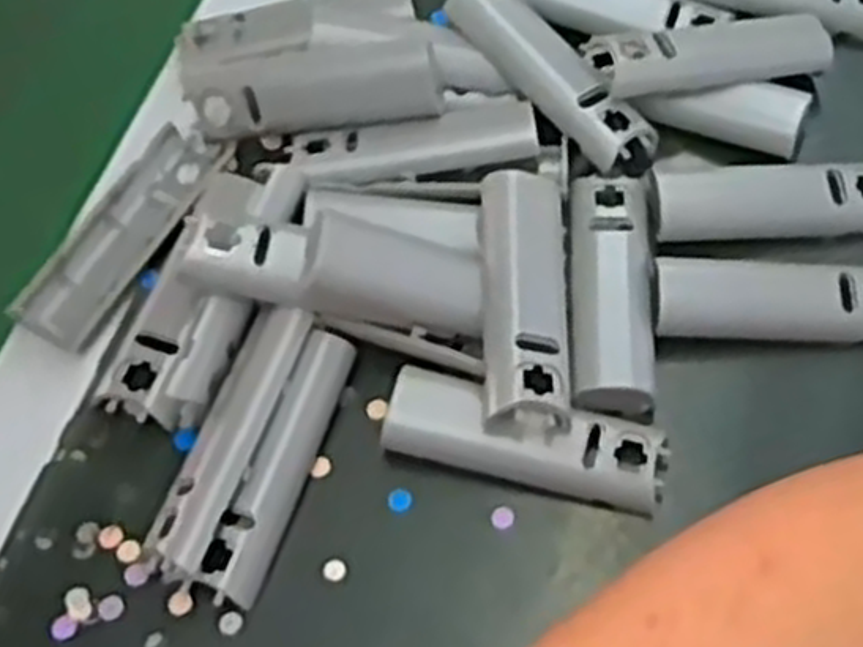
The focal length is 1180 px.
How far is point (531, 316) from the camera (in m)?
0.438
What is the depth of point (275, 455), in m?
0.417
